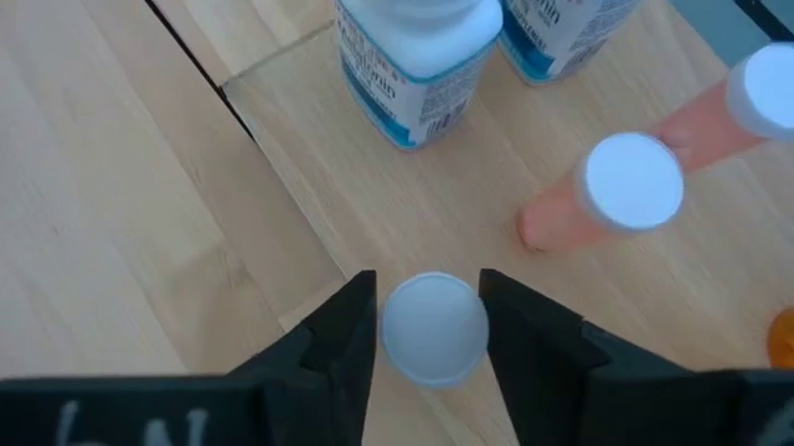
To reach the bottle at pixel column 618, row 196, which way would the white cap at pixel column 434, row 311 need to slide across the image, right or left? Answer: right
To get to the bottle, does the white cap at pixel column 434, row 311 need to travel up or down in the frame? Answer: up
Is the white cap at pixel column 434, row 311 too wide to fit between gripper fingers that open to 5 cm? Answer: no
